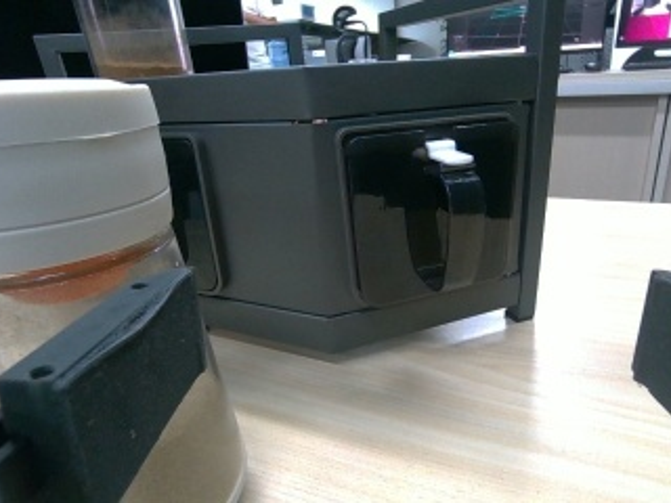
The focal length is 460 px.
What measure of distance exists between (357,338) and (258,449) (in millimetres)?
40

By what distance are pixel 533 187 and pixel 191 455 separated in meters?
0.110

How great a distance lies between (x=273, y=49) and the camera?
0.267m

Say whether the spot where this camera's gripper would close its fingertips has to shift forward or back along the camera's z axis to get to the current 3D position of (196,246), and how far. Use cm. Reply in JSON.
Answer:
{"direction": "forward", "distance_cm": 2.8}

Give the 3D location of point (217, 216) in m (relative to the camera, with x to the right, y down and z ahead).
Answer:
(-0.033, -0.010, 0.133)

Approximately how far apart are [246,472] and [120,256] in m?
0.058

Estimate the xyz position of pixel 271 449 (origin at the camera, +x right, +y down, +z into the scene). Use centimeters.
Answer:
(-1.4, 4.4, 10.4)

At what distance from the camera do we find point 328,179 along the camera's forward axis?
0.360 feet

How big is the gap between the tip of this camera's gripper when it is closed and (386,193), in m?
0.022

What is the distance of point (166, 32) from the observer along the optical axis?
0.153 metres

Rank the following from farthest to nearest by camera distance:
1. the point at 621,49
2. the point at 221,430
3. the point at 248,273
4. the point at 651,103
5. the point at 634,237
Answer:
the point at 621,49, the point at 651,103, the point at 634,237, the point at 248,273, the point at 221,430

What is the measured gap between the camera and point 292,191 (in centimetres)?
11.5

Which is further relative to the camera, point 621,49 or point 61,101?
point 621,49

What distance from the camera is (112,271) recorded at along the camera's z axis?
64mm

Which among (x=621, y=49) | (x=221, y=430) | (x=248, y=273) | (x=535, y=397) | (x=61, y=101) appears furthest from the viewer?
(x=621, y=49)

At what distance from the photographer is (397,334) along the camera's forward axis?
0.133 meters

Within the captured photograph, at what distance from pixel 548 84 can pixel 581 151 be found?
1.514 meters

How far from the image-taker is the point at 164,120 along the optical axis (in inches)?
5.04

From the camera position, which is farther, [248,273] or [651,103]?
[651,103]

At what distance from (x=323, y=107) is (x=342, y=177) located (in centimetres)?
1.6

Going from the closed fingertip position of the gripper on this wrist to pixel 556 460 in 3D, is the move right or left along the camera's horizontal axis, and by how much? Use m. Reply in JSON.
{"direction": "right", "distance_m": 0.027}

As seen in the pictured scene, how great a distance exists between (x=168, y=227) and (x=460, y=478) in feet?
0.240

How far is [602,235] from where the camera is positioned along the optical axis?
209mm

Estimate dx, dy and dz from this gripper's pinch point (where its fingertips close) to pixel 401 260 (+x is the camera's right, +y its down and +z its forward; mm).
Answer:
(-1, -4, 8)

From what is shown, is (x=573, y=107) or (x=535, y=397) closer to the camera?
(x=535, y=397)

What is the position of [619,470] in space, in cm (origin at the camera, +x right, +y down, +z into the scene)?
(5.8, 4.5, 8.7)

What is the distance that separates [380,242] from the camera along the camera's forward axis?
0.116 meters
